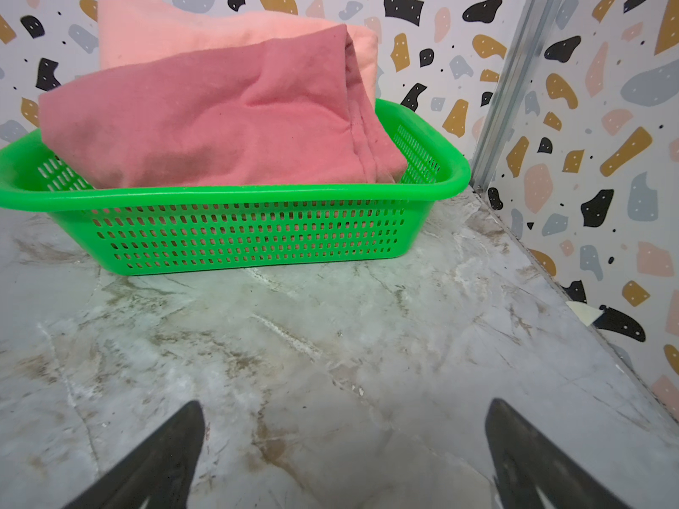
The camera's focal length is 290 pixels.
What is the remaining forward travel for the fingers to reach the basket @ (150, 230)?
14.5 centimeters
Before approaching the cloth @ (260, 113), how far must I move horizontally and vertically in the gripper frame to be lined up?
left 6.7 centimeters; up 7.6 centimeters
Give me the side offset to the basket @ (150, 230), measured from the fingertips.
left 15.0 centimeters
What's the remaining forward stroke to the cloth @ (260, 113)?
19.5 centimeters
